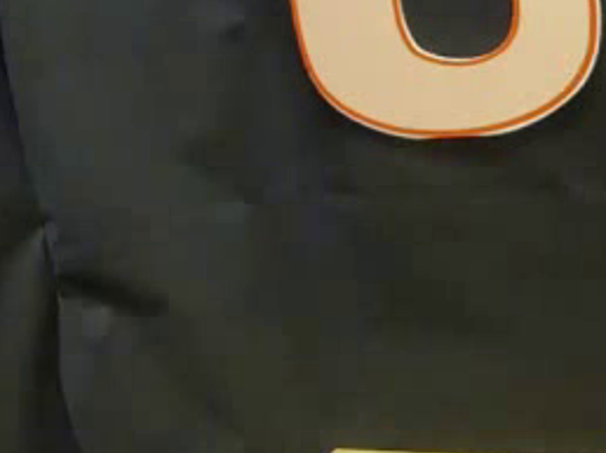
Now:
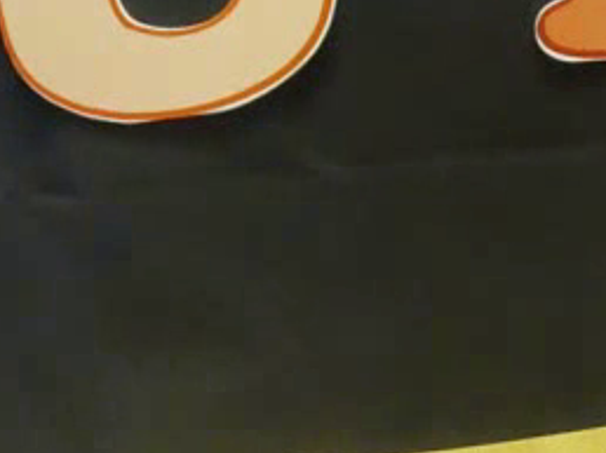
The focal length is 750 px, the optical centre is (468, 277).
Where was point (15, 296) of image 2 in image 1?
[294, 280]
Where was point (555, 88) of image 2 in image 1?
out of view
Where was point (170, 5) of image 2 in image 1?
[452, 38]
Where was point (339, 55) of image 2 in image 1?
[598, 89]
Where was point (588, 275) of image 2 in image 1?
out of view
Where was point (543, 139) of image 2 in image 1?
out of view
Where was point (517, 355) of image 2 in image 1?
out of view
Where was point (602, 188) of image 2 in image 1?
out of view
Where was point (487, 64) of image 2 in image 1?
out of view
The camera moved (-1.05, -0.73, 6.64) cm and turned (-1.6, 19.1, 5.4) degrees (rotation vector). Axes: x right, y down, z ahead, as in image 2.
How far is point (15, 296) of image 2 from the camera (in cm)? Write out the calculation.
Same point in image 1: (294, 280)
Lens distortion: too large to triangulate
Depth ≈ 53.6 cm
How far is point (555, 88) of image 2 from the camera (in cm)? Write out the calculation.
Same point in image 1: out of view, so can't triangulate
Depth ≈ 51.2 cm
